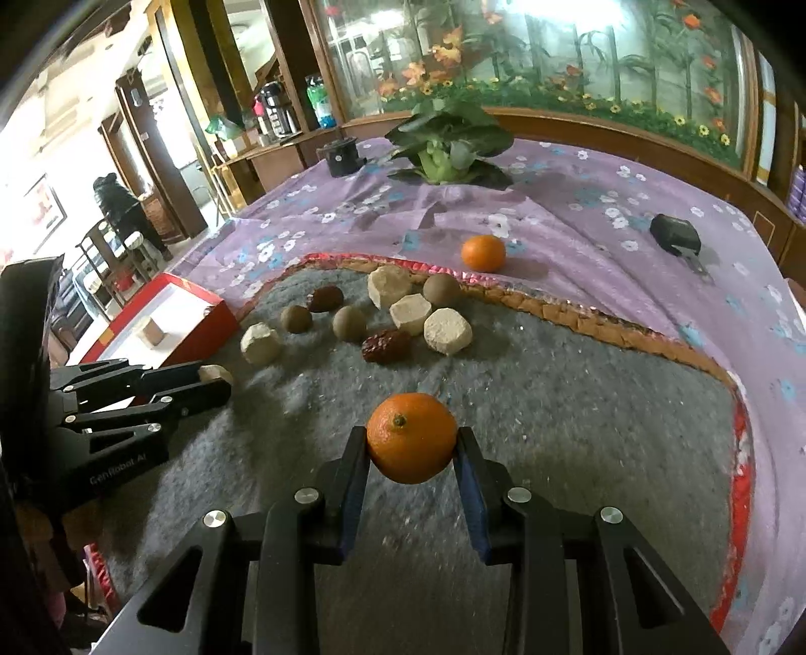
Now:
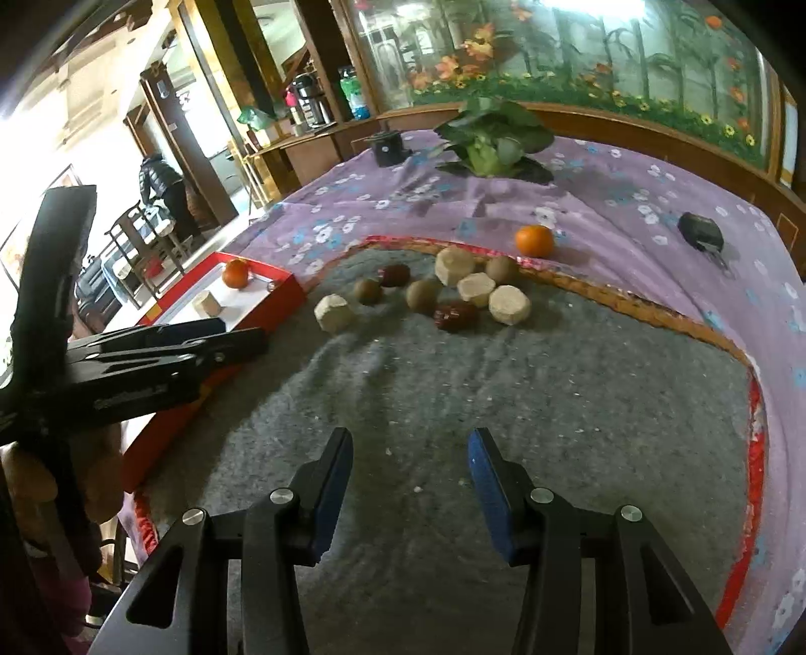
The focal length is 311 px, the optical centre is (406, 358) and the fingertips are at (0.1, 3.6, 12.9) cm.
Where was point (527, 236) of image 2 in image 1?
[475, 248]
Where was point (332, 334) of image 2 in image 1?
[260, 367]
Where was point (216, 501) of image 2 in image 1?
[155, 541]
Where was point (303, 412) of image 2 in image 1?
[227, 454]
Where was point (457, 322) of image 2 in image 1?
[386, 353]
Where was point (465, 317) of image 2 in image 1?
[395, 347]
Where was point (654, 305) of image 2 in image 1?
[621, 322]
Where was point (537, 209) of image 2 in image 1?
[490, 216]
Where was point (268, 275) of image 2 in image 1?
[205, 299]
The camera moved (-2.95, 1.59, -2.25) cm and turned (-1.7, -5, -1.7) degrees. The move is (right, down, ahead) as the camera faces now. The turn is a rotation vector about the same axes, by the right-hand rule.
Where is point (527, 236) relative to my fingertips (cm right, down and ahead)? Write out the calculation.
Match in image 1: (475, 248)
Lens distortion: too large to triangulate
Depth ≈ 22.8 cm
Right of the camera ≈ 10.0 cm
Down from the camera ≈ -10.0 cm
Offset = (right, down, depth) - fingertips = (10.0, -10.0, 22.8) - (0.1, 3.6, 12.9) = (9.9, -13.6, 9.9) cm
Would the fingertips close on that exact spot? no
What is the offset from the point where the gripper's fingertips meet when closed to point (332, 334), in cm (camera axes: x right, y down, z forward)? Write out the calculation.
Match in image 1: (260, 367)
Lens distortion: too large to triangulate
Depth ≈ 23.7 cm
Right of the camera = (x - centre x) * depth / focal length = (332 - 406) * 23.7 / 311 = -5.6 cm
Down from the camera = (y - centre y) * depth / focal length = (334 - 358) * 23.7 / 311 = -1.8 cm
Offset = (right, down, depth) - fingertips = (-5.6, -1.8, 23.7) - (0.1, 3.6, 12.9) = (-5.7, -5.4, 10.8) cm
Would the fingertips close on that exact spot? no
